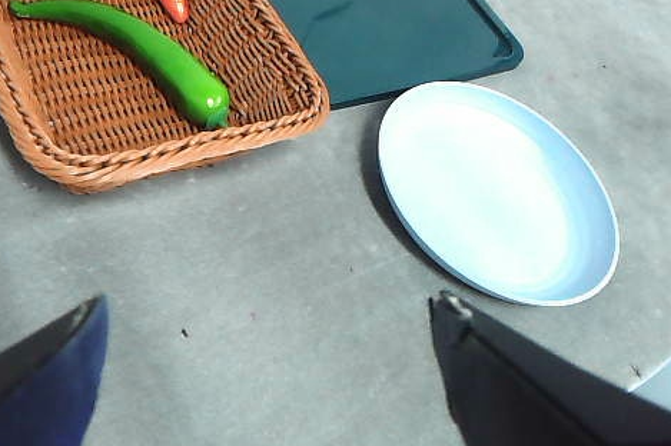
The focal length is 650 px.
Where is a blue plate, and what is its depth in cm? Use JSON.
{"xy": [501, 192], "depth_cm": 51.6}
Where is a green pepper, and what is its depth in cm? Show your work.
Location: (132, 49)
Endpoints: (48, 0), (230, 108)
Span in the image = sqrt((230 - 48)**2 + (108 - 0)**2) = 212 px
Actual span ~ 14.4 cm
Depth = focal length * actual span / span in the image = 650 * 14.4 / 212 = 44.2 cm
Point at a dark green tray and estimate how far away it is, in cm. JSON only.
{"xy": [385, 17], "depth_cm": 59.6}
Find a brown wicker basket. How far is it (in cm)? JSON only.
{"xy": [275, 55], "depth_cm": 44.1}
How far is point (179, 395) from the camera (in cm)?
34.4
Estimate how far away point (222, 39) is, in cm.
47.0
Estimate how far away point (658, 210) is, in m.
0.572
